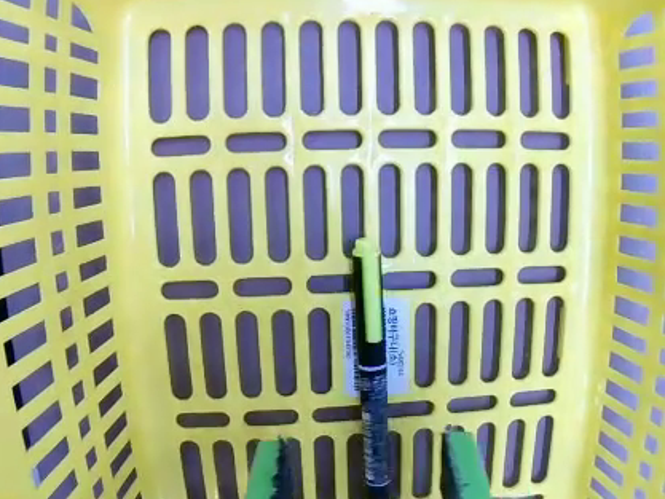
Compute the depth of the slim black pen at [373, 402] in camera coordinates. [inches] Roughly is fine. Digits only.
8
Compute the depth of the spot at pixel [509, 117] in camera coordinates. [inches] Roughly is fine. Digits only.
8
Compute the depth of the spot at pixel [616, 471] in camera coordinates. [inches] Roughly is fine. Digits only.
8
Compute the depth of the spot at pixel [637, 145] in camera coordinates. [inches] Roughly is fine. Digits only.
8
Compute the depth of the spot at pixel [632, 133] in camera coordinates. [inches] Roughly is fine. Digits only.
8
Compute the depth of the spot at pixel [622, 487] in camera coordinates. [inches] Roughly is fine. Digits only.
8
